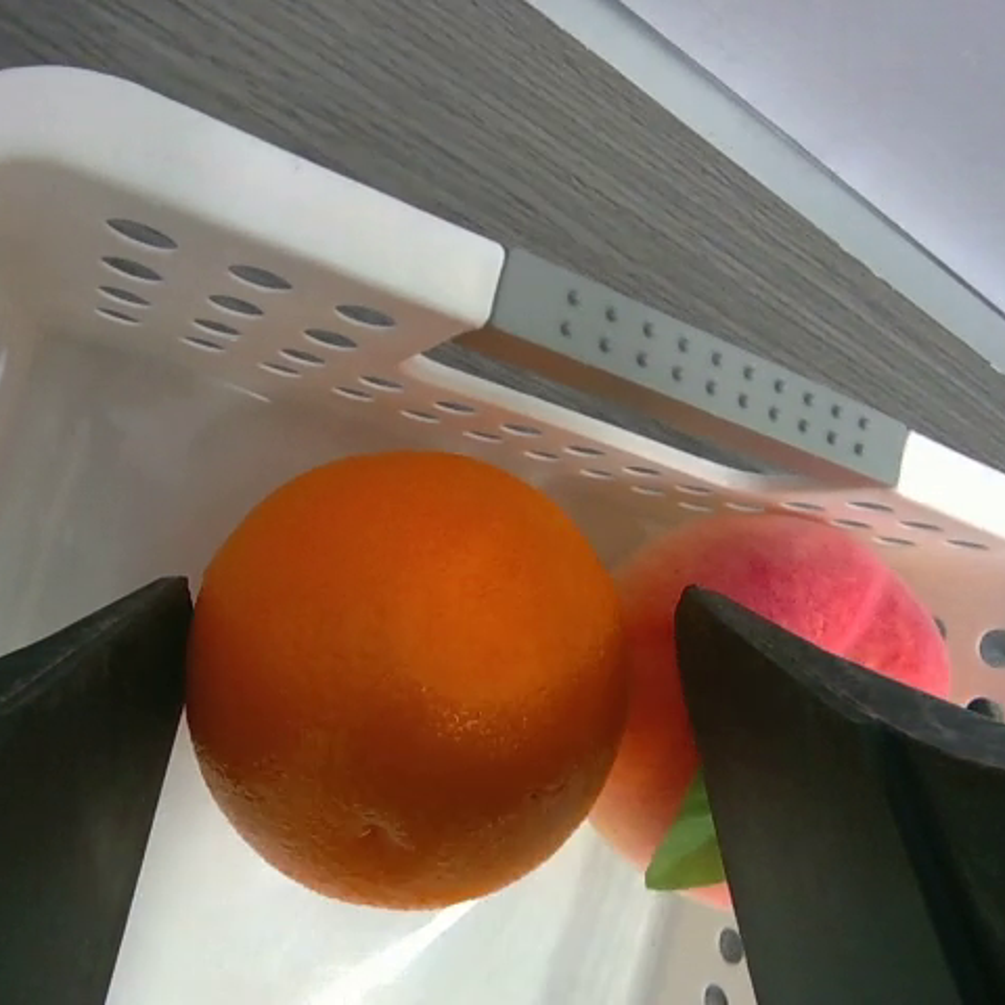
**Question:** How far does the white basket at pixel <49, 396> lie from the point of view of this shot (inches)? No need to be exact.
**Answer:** ~6 inches.

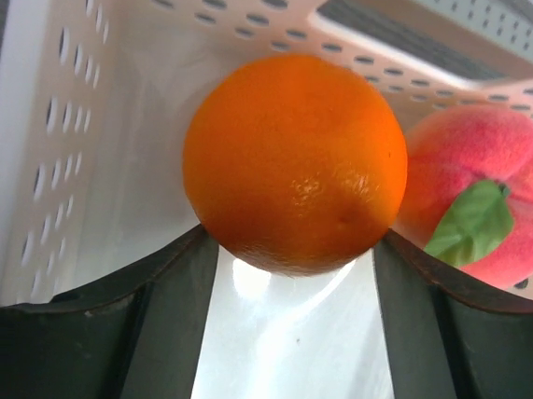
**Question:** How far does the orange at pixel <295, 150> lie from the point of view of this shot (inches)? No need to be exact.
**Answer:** ~4 inches.

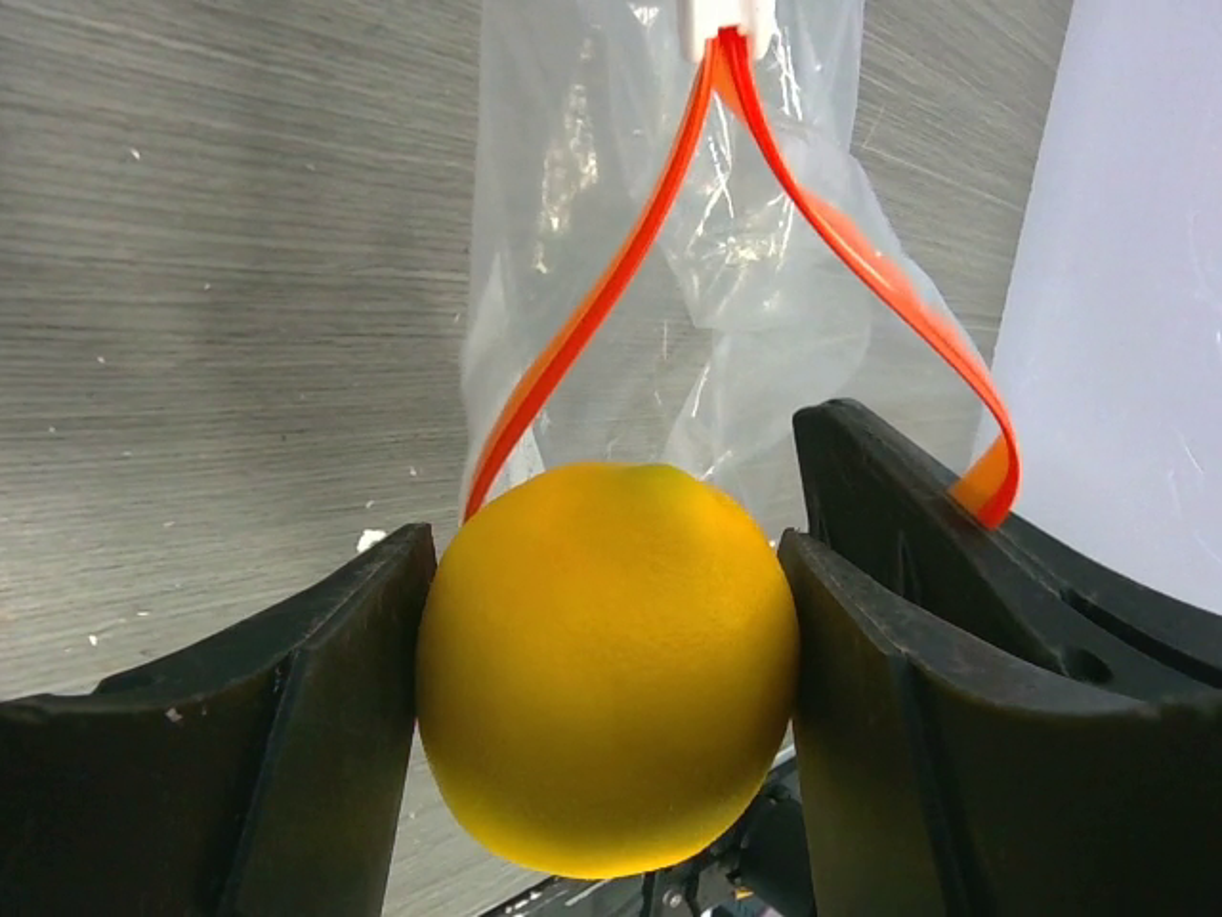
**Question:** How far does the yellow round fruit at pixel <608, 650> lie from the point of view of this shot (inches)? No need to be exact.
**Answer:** ~4 inches.

